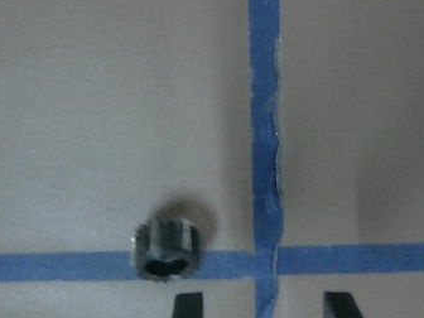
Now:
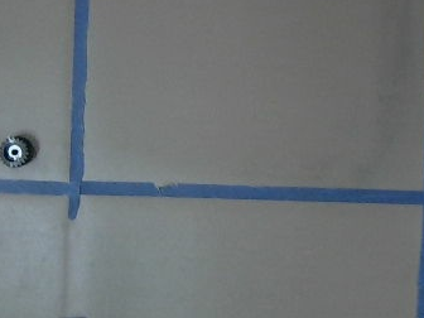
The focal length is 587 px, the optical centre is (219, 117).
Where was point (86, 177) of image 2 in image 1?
[287, 240]
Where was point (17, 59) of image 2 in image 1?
out of view
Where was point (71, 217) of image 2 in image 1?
out of view
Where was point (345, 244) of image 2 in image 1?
out of view
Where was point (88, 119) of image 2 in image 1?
[287, 116]
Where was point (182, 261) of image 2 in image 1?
out of view
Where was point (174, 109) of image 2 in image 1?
out of view
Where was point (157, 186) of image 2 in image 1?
out of view
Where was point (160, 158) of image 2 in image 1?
out of view
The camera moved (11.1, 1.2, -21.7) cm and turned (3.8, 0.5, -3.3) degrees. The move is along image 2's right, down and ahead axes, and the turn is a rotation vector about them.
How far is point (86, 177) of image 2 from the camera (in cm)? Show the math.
Same point in image 1: (287, 240)
Lens distortion: small
Without the rotation = (287, 240) rotated by (-3.8, -0.5, 3.3) degrees = (274, 285)
Parallax in x = 274 - 86 = 188 px
Pixels from centre = 274 - 219 = 55 px
Depth = (focal length · move right - pixels from centre · move ahead) / parallax = (587 · 11.1 - 55 · (-21.7)) / 188 = (6515.7 - (-1193.5)) / 188 = 7709.2 / 188 = 41.0 cm
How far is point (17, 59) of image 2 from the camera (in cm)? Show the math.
Same point in image 1: out of view, so can't triangulate
Estimated depth ≈ 40.8 cm
